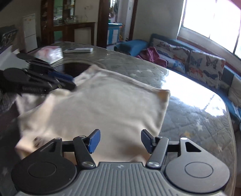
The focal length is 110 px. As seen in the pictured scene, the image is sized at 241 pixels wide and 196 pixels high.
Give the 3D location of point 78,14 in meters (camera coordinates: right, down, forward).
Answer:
(-1.000, -2.194, 1.949)

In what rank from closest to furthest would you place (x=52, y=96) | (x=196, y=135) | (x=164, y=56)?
(x=196, y=135)
(x=52, y=96)
(x=164, y=56)

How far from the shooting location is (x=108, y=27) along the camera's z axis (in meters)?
2.39

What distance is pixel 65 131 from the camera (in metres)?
0.19

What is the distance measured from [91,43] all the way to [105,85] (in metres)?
2.48

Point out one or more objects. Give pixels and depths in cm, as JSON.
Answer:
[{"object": "plastic bag", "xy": [49, 53], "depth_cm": 37.4}, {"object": "remote", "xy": [78, 50], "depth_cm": 51.4}]

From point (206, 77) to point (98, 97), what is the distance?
65.54 inches

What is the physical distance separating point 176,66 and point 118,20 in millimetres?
3351

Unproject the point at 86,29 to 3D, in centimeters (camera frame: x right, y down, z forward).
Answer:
(-75.6, -173.5, 205.8)

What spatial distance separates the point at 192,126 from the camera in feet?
0.77

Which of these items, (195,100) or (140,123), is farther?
(195,100)

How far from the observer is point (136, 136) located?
7.78 inches

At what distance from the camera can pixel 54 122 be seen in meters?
0.20

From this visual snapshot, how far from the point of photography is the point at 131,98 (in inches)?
10.81

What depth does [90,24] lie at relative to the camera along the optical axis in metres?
1.91

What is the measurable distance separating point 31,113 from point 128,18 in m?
4.46

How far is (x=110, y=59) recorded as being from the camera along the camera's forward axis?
0.47 m

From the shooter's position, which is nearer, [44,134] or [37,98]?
[44,134]
